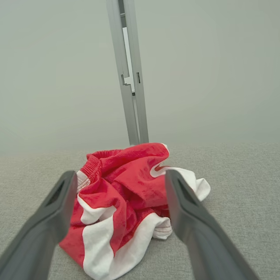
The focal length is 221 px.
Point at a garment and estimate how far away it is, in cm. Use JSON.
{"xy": [120, 204], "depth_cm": 22.9}
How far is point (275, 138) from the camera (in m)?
0.715
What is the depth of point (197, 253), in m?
0.071
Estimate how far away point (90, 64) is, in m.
0.765
